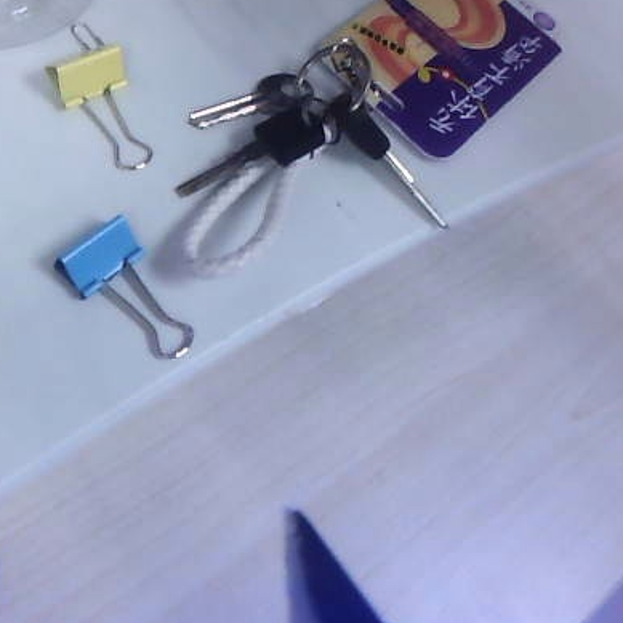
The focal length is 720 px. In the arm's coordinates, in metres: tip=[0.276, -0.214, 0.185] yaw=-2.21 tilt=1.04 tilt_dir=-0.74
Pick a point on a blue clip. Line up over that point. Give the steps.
Blue clip: pixel (106, 253)
Where the gripper would land: (79, 618)
Gap right in the picture ≈ -0.006 m, after correcting for the viewing angle (in raw pixels, the point is right of the landing spot)
Gap up in the picture ≈ 0.098 m
Picture right, in the arm's axes = (cos(yaw), sin(yaw)) = (cos(-2.21), sin(-2.21)) = (-0.597, -0.803)
Picture up, in the arm's axes = (-sin(yaw), cos(yaw)) = (0.803, -0.597)
Move = gap right · picture right + gap up · picture up = -0.006 · (-0.597, -0.803) + 0.098 · (0.803, -0.597) = (0.082, -0.054) m
New position = tip + move = (0.276, -0.214) + (0.082, -0.054) = (0.358, -0.268) m
Length of the move = √(0.082² + (-0.054)²) = 0.098 m
Lined up already (within 0.02 m)? 0.098 ≥ 0.02, so no
